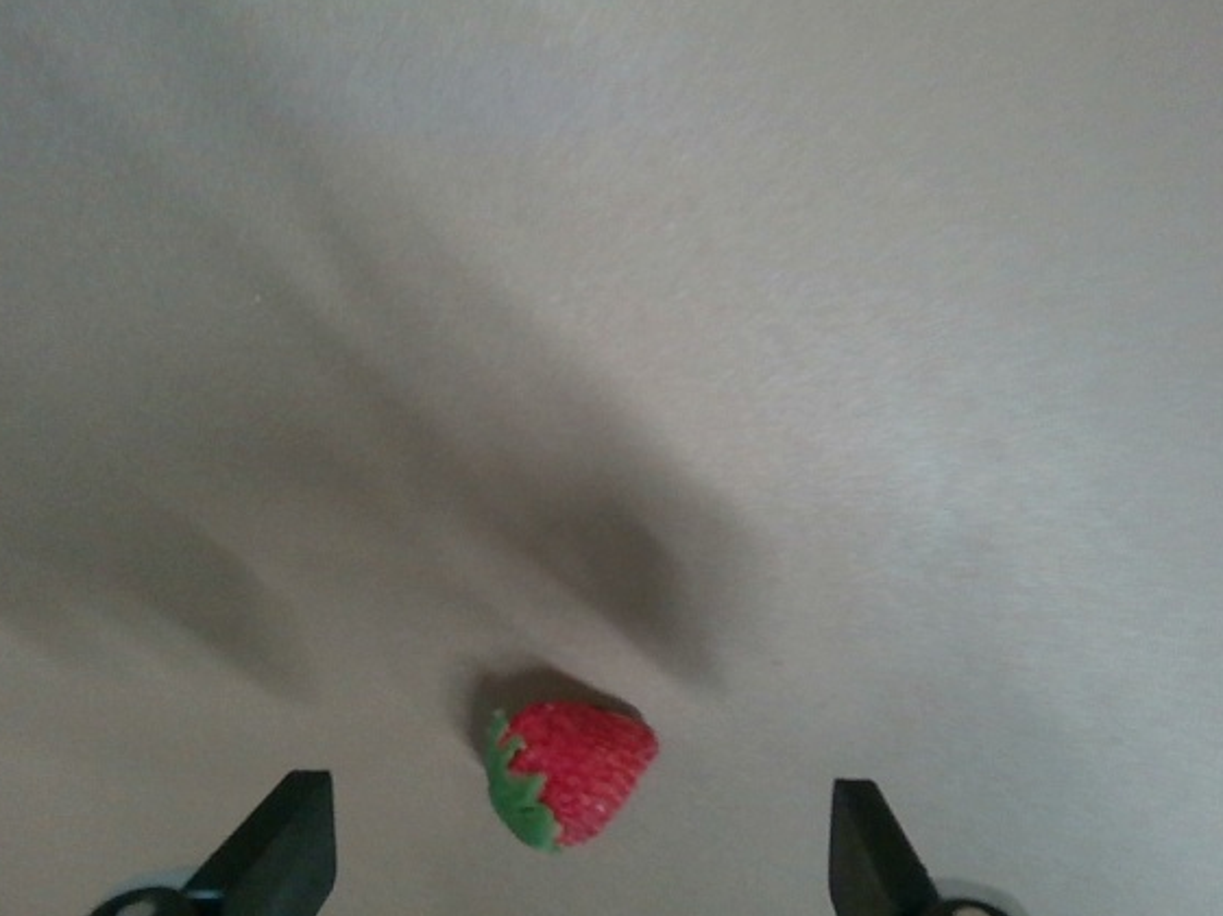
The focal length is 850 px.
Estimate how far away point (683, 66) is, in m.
0.15
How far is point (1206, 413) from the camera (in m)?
0.17
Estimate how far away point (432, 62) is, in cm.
14.7
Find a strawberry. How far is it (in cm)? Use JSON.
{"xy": [565, 764], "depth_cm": 17.0}
